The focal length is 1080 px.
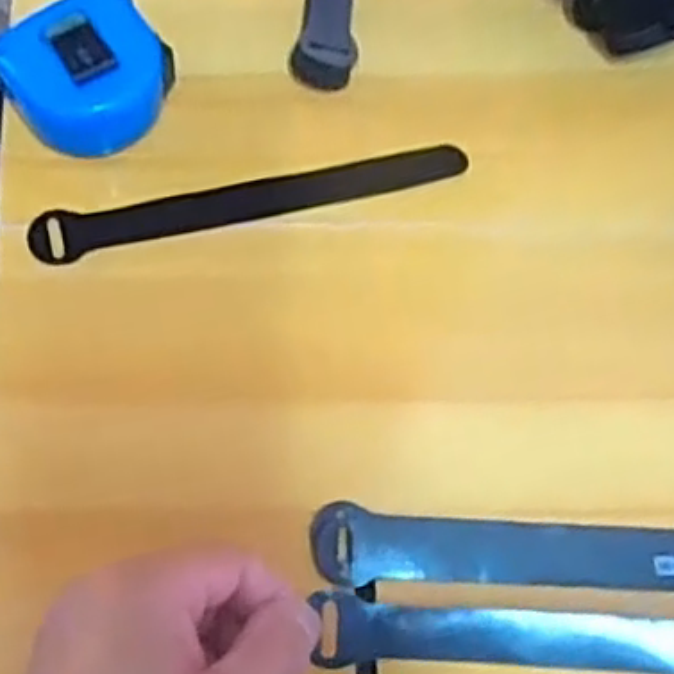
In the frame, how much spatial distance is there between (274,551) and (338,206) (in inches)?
6.59

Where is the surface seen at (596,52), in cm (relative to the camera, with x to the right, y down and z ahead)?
(12.1, -13.3, 53.6)

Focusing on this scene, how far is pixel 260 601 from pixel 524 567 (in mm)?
127

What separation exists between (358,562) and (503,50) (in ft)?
0.86

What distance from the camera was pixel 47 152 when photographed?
1.614 ft

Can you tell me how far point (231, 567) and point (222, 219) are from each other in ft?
0.66

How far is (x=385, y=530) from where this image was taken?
0.44 metres

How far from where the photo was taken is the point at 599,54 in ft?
1.76

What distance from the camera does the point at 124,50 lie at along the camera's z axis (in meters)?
0.48

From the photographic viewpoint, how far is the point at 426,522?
1.450ft

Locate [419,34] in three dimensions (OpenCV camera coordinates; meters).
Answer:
(0.038, -0.145, 0.542)

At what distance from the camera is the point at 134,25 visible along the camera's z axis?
487 mm

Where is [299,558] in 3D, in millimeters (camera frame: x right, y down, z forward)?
(-15, 89, 424)

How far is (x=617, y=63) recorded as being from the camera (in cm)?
53.4

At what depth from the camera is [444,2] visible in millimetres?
551

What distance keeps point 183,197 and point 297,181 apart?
0.06m

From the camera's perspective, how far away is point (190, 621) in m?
0.33

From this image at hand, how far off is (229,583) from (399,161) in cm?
24.1
